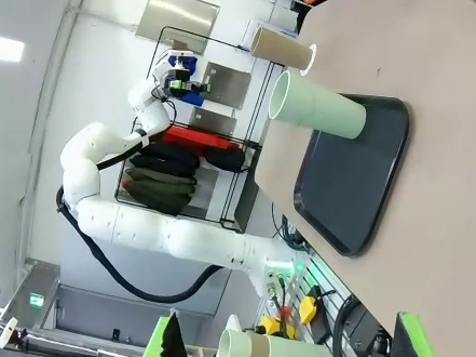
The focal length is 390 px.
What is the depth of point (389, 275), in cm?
52.1
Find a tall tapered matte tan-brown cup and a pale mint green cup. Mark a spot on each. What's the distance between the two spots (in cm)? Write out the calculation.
Tall tapered matte tan-brown cup: at (274, 47), depth ≈ 96.8 cm
Pale mint green cup: at (300, 103), depth ≈ 61.2 cm
Difference across the image ≈ 26.8 cm
Depth difference = 96.8 − 61.2 = 35.6 cm
Distance = √(difference across the image² + depth difference²) = √(26.8² + 35.6²) = 44.6 cm
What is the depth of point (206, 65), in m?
4.145
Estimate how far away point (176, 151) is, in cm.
405.2
